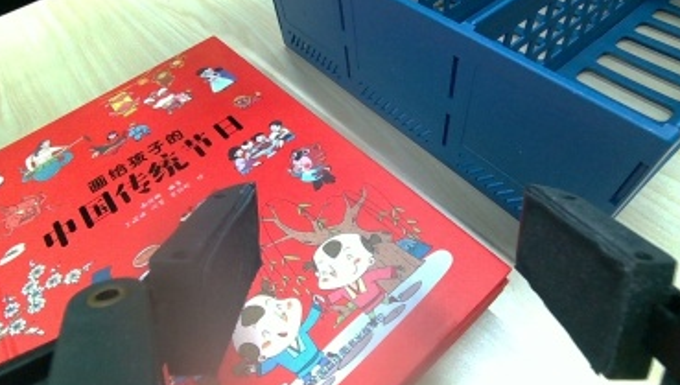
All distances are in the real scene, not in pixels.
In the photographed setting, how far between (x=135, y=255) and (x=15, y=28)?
1.131 feet

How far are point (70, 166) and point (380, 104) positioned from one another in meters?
0.18

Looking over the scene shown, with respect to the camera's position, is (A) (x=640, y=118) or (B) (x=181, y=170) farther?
(B) (x=181, y=170)

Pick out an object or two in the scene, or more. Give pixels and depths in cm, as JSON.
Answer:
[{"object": "red cover", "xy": [148, 164], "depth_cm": 21.6}]

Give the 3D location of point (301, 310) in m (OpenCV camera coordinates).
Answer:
(-0.015, 0.046, 0.157)

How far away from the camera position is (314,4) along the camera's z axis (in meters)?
0.23

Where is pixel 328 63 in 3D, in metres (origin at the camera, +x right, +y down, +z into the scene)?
(-0.007, -0.086, 0.265)

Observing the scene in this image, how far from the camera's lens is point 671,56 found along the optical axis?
258mm

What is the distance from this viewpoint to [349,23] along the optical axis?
0.22 m

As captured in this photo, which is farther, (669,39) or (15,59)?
(15,59)

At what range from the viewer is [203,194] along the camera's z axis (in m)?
0.20

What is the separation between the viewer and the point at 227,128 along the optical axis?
22.3cm

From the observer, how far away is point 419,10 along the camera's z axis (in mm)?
171

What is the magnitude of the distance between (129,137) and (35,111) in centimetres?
13.6

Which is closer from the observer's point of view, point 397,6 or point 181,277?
point 181,277

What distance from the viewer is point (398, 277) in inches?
6.25

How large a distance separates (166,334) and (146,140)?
0.18 m

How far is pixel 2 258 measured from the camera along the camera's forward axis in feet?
0.63
